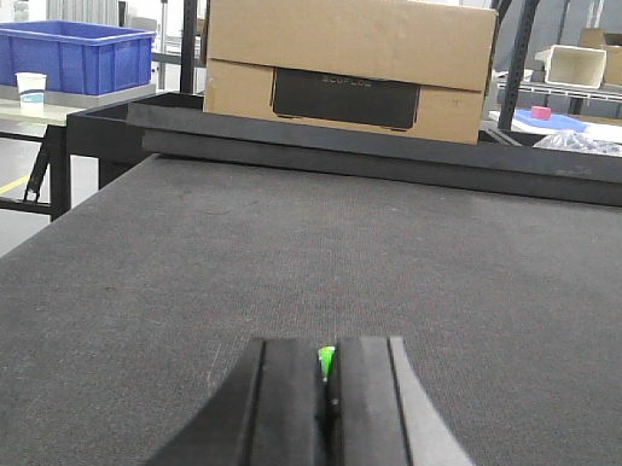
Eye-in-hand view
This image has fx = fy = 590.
[INFO] the point at (x=139, y=249) distance to camera: 60.2 cm
[INFO] the point at (x=112, y=420) depth value: 36.0 cm
[INFO] further back: the point at (x=57, y=143) or the point at (x=364, y=380): The point at (x=57, y=143)
[INFO] Euclidean the point at (x=57, y=143)–the point at (x=428, y=417): 140.4 cm
[INFO] depth to the point at (x=294, y=179): 92.3 cm
